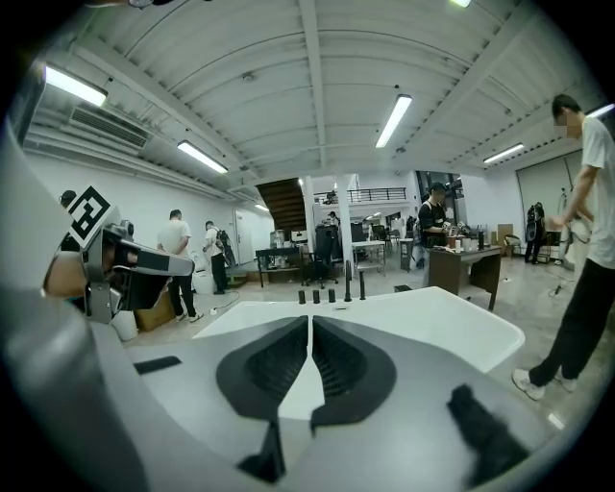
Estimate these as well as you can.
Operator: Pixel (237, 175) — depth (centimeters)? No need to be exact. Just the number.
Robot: 348
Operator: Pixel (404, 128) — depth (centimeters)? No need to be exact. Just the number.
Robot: 198
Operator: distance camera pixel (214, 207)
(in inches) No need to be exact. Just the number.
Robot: 157
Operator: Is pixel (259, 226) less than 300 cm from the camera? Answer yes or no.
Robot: no
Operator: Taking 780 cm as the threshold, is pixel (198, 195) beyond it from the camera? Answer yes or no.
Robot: no
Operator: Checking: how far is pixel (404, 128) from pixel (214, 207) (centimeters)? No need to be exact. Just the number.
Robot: 523
